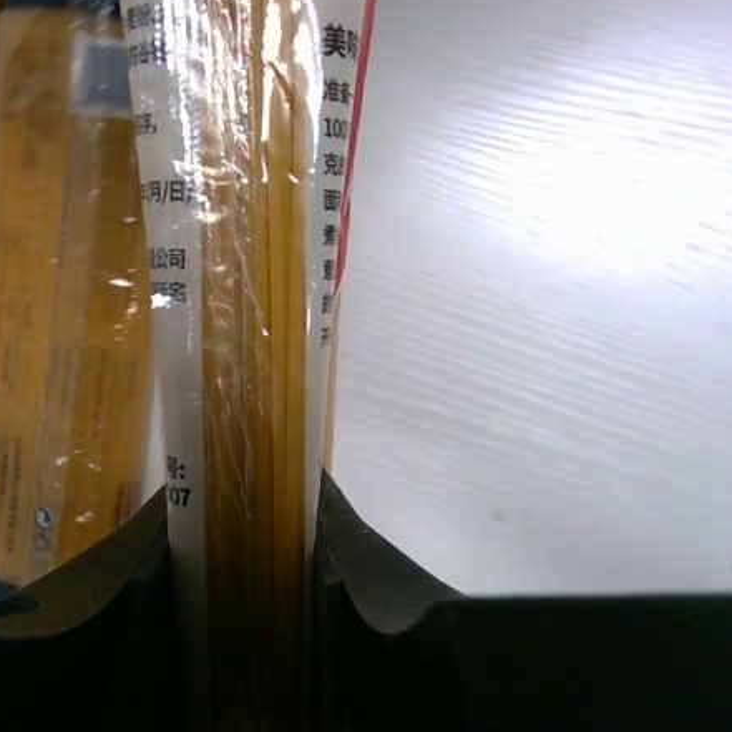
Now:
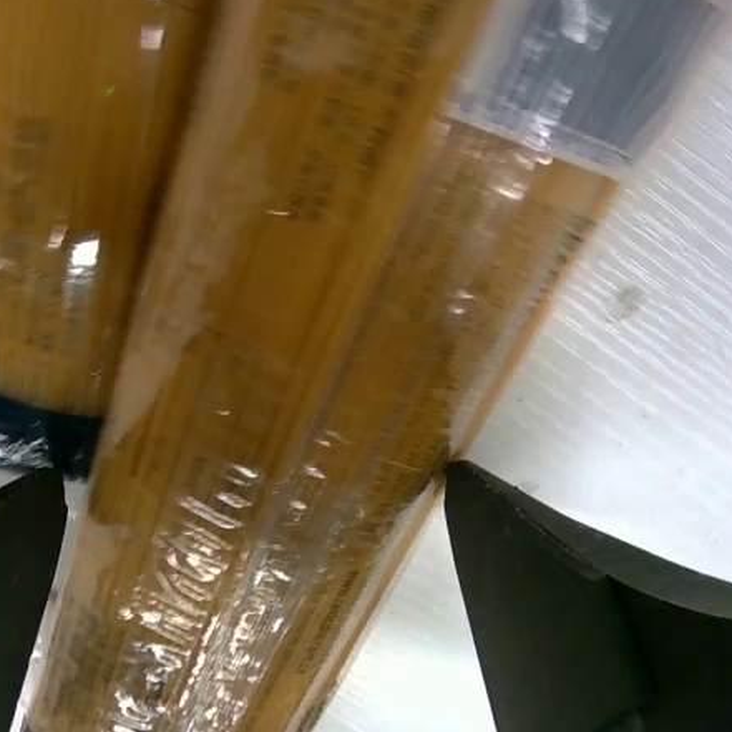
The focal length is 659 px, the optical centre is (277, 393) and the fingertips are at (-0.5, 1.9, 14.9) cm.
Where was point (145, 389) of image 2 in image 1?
out of view
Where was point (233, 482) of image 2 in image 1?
[27, 306]
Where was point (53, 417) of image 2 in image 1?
out of view
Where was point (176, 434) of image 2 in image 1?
out of view
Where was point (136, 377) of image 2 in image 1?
out of view
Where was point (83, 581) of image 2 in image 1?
out of view
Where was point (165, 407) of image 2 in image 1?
out of view
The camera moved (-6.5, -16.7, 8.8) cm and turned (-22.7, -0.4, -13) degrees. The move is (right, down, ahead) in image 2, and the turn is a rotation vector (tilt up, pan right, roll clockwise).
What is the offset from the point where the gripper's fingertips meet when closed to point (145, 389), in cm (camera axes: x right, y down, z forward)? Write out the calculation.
Same point in image 1: out of view, so can't triangulate
Estimated depth ≈ 13.2 cm
Right of the camera = (x − centre x) × depth ÷ focal length = (145 − 277) × 13.2 ÷ 659 = -2.6 cm
Down from the camera = (y − centre y) × depth ÷ focal length = (389 − 393) × 13.2 ÷ 659 = -0.1 cm
Offset = (right, down, depth) − fingertips = (-2.6, -0.1, 13.2) − (-0.5, 1.9, 14.9) = (-2.1, -2.0, -1.7) cm
Between the fingers? no
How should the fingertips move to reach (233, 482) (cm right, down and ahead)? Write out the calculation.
Same point in image 1: (27, 306)
Lens distortion: small
With the camera's turn undone = (27, 306) rotated by (22.7, 0.4, 13) degrees = (54, -55)
Disparity in y = -55 − 482 = -537 px
Pixels from centre = -55 − 393 = -448 px
Depth = (focal length × move down − pixels from centre × move ahead) ÷ disparity = (659 × (-16.7) − (-448) × 8.8) ÷ (-537) = (-11005.3 − (-3942.4)) ÷ (-537) = -7062.9 ÷ (-537) = 13.2 cm
Right of the camera = (x − centre x) × depth ÷ focal length = (233 − 277) × 13.2 ÷ 659 = -0.9 cm
Down from the camera = (y − centre y) × depth ÷ focal length = (482 − 393) × 13.2 ÷ 659 = 1.8 cm
Offset = (right, down, depth) − fingertips = (-0.9, 1.8, 13.2) − (-0.5, 1.9, 14.9) = (-0.4, -0.1, -1.7) cm
Between the fingers? maybe
